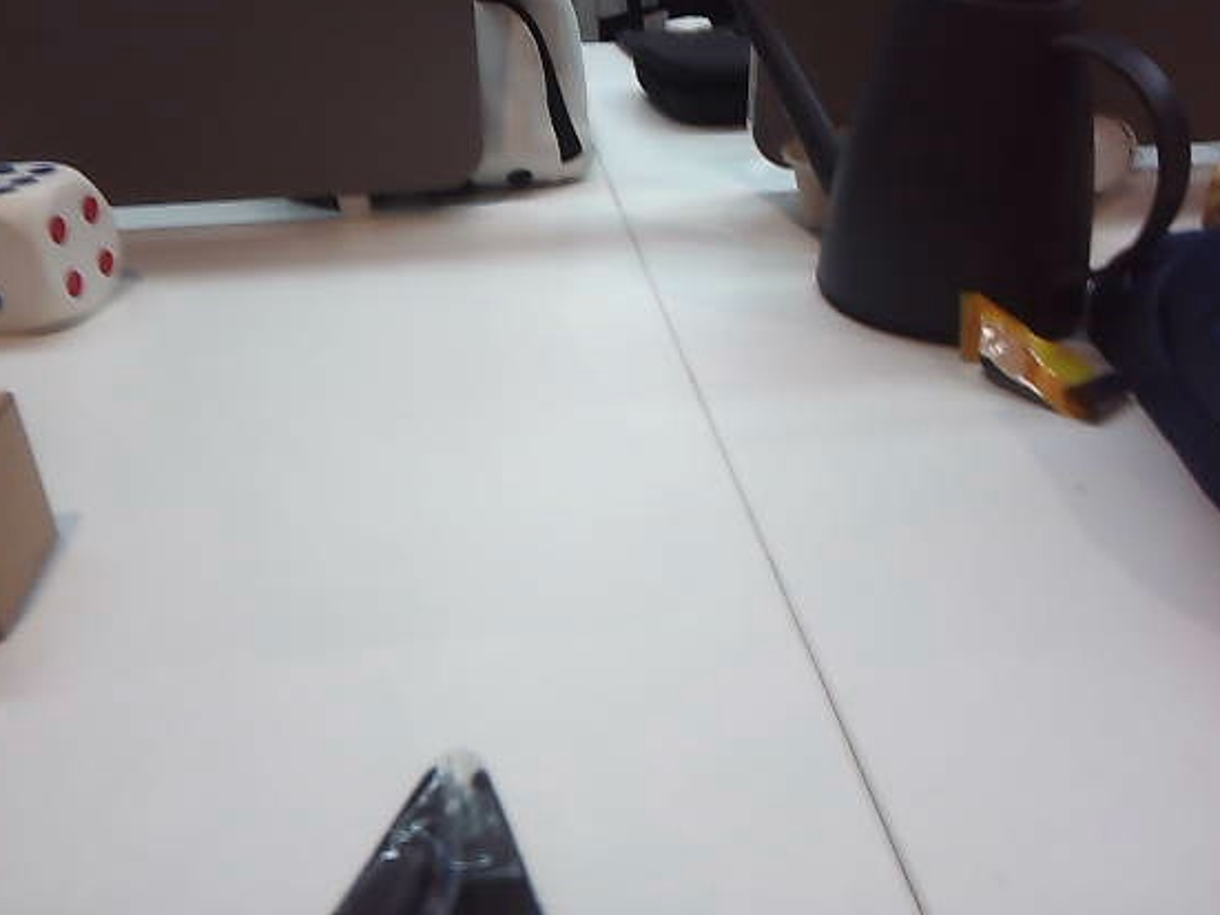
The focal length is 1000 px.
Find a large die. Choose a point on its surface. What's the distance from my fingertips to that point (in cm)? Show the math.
Where the fingertips would meet: pixel (456, 772), depth ≈ 9.6 cm
Large die: pixel (18, 240), depth ≈ 56.0 cm
Forward = object depth − fingertip depth = 56.0 − 9.6 = 46.4 cm
Right of the fingertips ≈ -28.5 cm
Down from the fingertips ≈ -11.4 cm
Total distance = √(forward² + right² + down²) = √(46.4² + (-28.5)² + (-11.4)²) = 55.6 cm
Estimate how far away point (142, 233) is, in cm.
74.5
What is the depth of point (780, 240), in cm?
68.0
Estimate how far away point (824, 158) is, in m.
0.617
